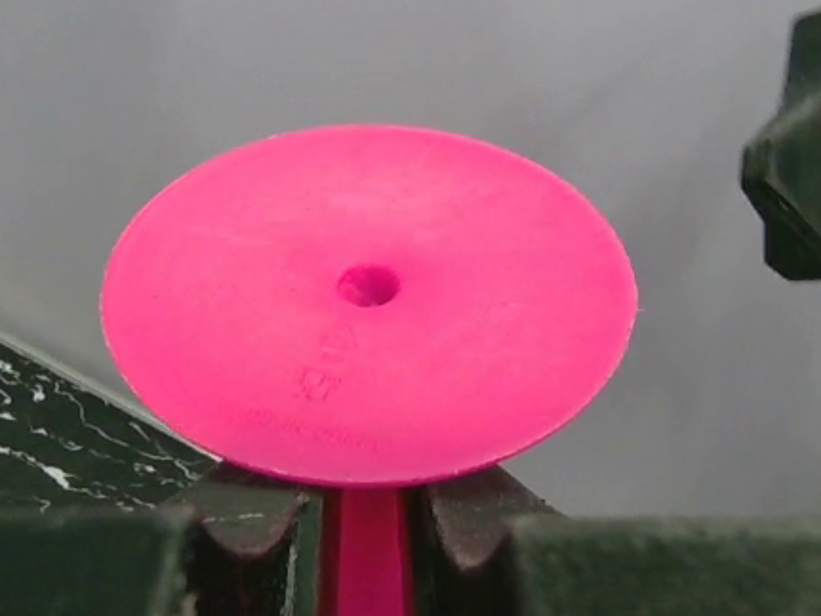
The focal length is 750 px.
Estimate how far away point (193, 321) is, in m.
0.100
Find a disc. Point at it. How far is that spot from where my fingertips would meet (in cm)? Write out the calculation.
Where the fingertips would meet: pixel (371, 386), depth ≈ 14.9 cm
Disc: pixel (345, 306), depth ≈ 10.5 cm
Forward = object depth − fingertip depth = 10.5 − 14.9 = -4.4 cm
Right of the fingertips ≈ -0.3 cm
Down from the fingertips ≈ -1.7 cm
Straight-line distance = √(forward² + right² + down²) = √((-4.4)² + (-0.3)² + (-1.7)²) = 4.7 cm
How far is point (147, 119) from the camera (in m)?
0.666
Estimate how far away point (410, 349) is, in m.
0.099
